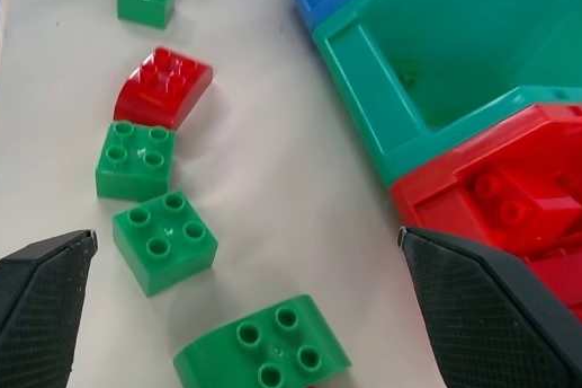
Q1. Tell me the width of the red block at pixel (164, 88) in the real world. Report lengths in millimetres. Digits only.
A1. 34

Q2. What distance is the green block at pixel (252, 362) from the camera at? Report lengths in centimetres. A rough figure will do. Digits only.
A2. 15

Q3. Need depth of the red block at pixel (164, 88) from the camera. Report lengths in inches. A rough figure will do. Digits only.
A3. 9

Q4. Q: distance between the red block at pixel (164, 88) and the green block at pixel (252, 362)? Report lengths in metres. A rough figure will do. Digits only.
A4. 0.14

